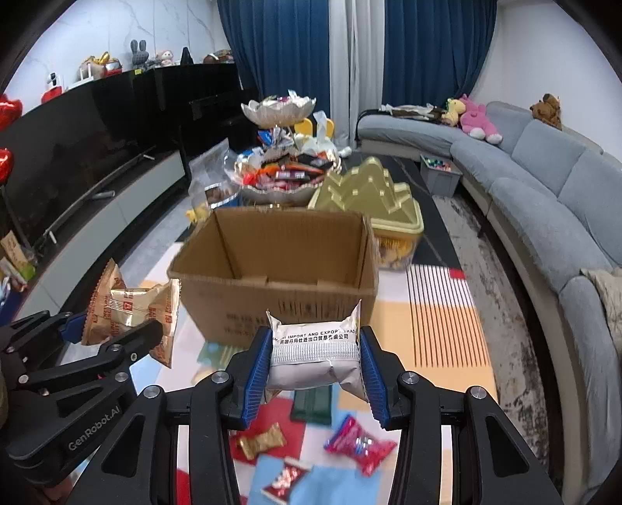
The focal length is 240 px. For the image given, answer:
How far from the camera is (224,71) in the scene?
175.3 cm

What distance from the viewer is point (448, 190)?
1.459 metres

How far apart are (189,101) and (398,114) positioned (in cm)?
161.6

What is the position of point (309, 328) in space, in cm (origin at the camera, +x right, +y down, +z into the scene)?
(-0.2, 2.9, 11.1)

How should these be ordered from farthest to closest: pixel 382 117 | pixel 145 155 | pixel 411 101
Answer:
pixel 411 101, pixel 382 117, pixel 145 155

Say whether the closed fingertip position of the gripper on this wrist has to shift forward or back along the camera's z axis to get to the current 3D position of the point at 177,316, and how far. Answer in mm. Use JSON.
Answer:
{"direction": "forward", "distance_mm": 22}

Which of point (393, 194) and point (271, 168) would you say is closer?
point (393, 194)

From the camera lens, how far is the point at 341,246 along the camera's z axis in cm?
35.3

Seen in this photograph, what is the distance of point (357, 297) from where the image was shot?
0.698 ft

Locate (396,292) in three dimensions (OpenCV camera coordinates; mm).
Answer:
(146, 45, 409)

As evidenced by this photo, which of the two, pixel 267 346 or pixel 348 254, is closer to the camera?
pixel 267 346

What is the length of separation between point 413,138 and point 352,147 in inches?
35.03

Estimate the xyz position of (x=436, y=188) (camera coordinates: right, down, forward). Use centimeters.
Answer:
(86.3, -55.9, 147.9)

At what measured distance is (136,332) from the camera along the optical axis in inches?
4.26

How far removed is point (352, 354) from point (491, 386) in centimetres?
33.8

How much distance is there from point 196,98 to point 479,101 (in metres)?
2.910

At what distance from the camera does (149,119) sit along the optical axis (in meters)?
1.216

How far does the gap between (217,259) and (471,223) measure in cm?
148.8

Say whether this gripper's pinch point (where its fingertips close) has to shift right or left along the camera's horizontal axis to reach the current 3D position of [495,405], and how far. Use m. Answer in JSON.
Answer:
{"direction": "right", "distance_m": 0.056}

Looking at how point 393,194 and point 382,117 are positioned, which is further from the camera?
point 382,117

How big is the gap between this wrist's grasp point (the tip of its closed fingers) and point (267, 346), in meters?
0.038

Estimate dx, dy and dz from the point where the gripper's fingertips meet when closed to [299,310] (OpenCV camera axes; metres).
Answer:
(-0.016, 0.006, 0.103)

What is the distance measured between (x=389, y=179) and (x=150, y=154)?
1.825 meters

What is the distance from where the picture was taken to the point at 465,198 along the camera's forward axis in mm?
1491

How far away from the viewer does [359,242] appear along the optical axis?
34.2 cm

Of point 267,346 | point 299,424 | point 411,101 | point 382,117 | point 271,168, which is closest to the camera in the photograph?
point 267,346

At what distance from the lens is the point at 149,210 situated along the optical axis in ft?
4.106
